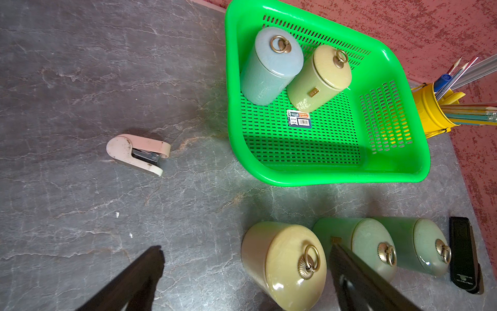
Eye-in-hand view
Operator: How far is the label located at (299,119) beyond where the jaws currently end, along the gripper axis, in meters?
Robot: 0.282 m
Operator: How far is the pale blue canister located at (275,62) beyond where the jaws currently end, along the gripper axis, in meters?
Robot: 0.209 m
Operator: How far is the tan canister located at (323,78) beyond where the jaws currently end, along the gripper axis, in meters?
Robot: 0.235 m
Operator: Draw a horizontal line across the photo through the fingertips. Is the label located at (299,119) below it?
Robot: no
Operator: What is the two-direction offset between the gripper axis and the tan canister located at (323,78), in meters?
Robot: 0.123 m right and 0.064 m up
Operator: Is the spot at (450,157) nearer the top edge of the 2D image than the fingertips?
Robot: yes
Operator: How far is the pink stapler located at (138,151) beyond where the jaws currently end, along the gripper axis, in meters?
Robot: 0.137 m
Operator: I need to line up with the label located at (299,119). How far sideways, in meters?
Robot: 0.107 m right
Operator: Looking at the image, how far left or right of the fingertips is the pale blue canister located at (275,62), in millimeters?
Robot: 40 mm right
